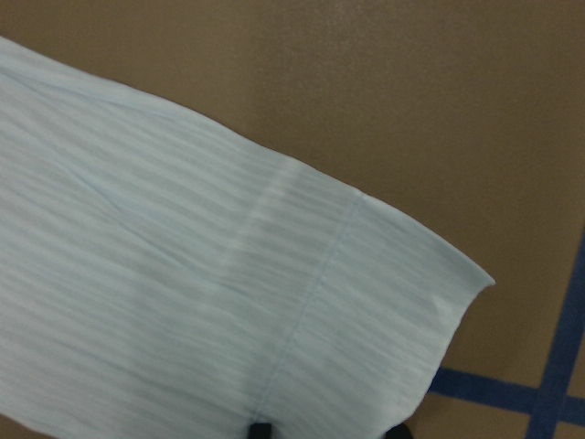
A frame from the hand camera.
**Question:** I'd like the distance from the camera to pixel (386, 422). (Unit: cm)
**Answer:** 14.6 cm

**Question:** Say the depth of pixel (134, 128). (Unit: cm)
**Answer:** 14.1 cm

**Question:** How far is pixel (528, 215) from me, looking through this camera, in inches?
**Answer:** 5.7 in

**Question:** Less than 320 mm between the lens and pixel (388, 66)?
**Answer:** yep

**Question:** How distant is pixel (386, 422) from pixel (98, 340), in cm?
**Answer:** 10.3 cm

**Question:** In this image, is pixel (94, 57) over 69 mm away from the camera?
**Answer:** yep

